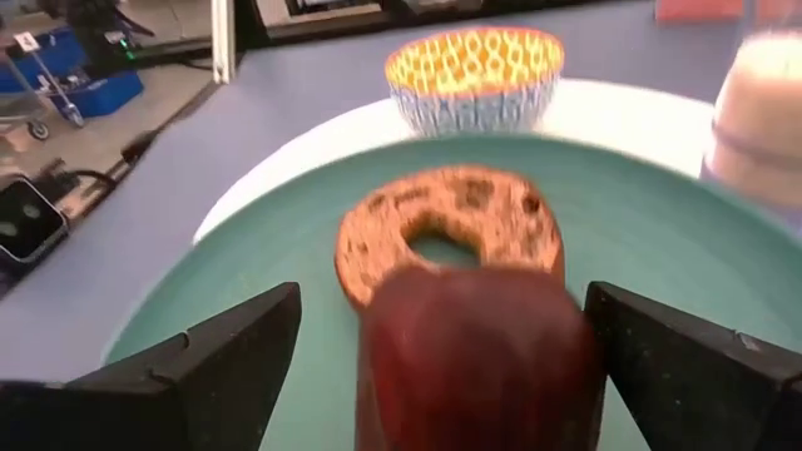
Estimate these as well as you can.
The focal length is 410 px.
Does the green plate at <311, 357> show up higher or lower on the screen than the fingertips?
lower
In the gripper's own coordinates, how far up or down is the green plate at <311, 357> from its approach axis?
down: 5.3 centimeters
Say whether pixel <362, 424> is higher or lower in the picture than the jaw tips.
lower
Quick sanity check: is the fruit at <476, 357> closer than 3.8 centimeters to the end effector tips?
yes
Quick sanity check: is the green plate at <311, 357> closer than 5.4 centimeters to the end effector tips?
no
